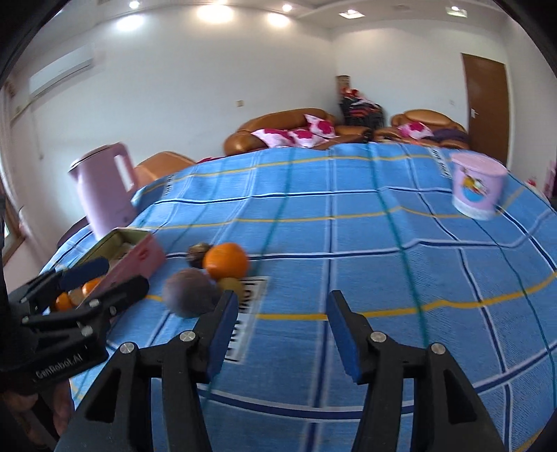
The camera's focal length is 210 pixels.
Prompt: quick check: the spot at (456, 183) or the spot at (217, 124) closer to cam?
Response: For the spot at (456, 183) versus the spot at (217, 124), closer to the camera is the spot at (456, 183).

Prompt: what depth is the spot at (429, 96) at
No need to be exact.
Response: Along the camera's viewing axis, the spot at (429, 96) is 2375 mm out.

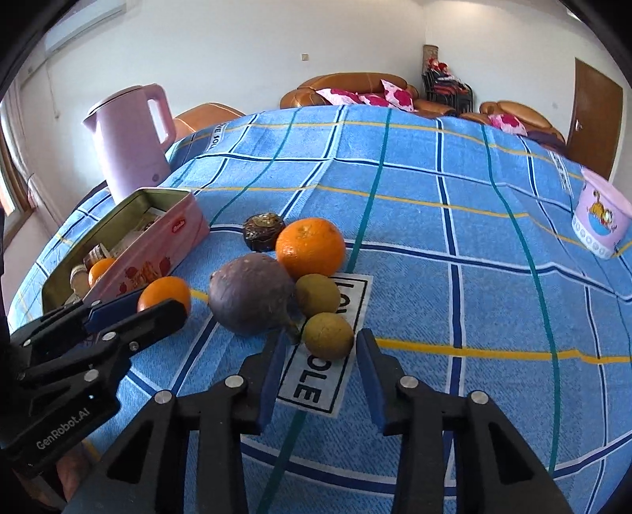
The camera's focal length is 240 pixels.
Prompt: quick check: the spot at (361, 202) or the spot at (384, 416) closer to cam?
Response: For the spot at (361, 202) versus the spot at (384, 416), closer to the camera is the spot at (384, 416).

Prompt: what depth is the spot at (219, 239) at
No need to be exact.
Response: Along the camera's viewing axis, the spot at (219, 239) is 213 mm out.

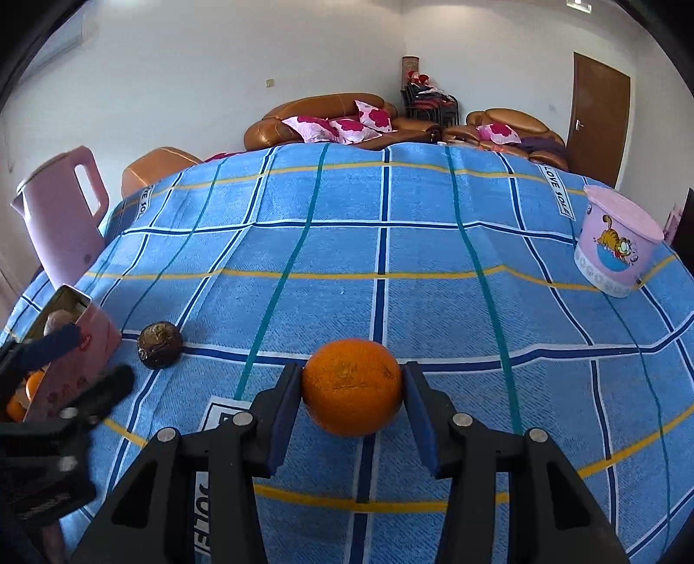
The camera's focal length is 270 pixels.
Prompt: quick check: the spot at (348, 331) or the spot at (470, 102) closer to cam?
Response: For the spot at (348, 331) versus the spot at (470, 102), closer to the camera is the spot at (348, 331).

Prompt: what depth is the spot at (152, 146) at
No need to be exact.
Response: Along the camera's viewing axis, the spot at (152, 146) is 1428 mm out.

